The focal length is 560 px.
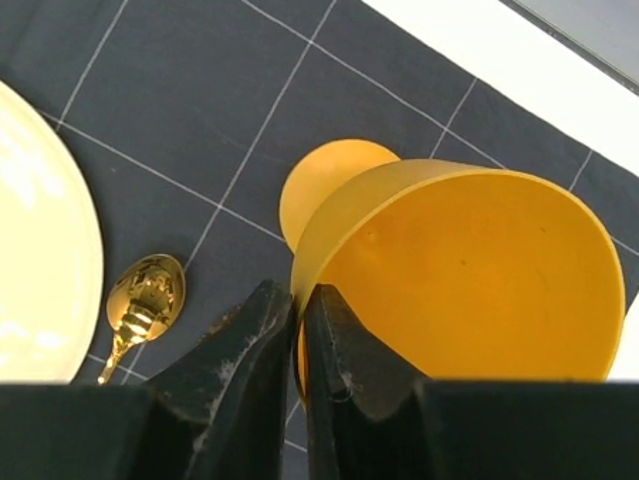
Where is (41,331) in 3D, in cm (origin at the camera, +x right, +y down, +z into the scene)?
(-13.4, 4.4, 26.6)

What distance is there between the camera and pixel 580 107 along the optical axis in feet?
1.07

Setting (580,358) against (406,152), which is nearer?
(580,358)

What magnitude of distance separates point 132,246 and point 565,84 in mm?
259

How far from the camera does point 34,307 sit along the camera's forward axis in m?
0.26

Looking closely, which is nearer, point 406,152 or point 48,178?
point 48,178

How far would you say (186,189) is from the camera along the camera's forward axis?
279mm

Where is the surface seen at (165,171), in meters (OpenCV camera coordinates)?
(-0.077, -0.034, 0.276)

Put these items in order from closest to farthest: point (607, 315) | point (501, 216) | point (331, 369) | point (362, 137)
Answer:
point (331, 369)
point (607, 315)
point (501, 216)
point (362, 137)

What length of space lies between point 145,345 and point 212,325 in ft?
0.12

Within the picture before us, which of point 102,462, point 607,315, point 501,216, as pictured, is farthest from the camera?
point 501,216

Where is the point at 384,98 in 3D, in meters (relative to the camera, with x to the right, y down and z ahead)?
(0.035, -0.076, 0.297)

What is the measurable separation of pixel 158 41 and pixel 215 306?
13.6 centimetres

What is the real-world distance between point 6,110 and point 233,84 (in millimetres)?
106

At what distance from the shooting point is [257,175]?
28.7 centimetres

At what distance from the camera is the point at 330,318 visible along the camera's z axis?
0.11m

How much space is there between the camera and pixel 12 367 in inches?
10.43

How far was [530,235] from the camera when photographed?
0.16 m

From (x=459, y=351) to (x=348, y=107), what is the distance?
0.16 meters

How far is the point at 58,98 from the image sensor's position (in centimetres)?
26.0

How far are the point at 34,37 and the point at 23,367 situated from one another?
0.516 ft

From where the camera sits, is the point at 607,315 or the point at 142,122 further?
the point at 142,122

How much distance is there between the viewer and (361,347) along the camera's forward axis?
94 millimetres
